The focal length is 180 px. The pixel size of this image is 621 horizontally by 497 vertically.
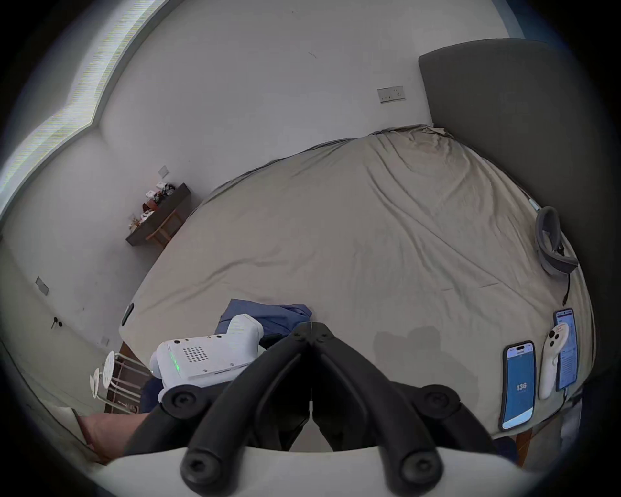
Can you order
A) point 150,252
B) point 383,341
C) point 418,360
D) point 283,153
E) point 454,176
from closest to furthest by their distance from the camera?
point 418,360 → point 383,341 → point 454,176 → point 283,153 → point 150,252

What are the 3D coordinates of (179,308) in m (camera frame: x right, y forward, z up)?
(-0.476, 0.541, -0.217)

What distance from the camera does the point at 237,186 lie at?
1.294 m

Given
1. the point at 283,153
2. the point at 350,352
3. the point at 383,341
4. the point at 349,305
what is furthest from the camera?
the point at 283,153

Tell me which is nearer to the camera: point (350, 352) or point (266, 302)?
point (350, 352)

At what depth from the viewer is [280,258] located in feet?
1.712

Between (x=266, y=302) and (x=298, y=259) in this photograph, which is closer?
(x=266, y=302)

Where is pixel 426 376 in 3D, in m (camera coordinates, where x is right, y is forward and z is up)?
(0.180, 0.204, -0.198)

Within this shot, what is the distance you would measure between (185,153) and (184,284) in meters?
1.402

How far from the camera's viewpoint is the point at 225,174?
4.853 feet

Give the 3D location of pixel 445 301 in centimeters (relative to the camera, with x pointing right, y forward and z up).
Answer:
(24.6, 26.8, -9.5)

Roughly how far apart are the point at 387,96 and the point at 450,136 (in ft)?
1.603

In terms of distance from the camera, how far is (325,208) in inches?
24.11

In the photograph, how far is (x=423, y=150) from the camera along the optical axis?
0.671 meters

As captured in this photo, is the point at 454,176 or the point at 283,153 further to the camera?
the point at 283,153

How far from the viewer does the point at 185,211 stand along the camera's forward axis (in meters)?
1.669

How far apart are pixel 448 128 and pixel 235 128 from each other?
1.459 meters

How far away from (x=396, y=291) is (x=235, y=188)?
4.256 feet

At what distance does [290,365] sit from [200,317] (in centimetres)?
54.7

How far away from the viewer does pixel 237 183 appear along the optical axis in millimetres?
1349

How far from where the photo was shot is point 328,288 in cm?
39.5

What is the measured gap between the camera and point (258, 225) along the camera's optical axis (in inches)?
27.86

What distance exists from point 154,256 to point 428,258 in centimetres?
276.4
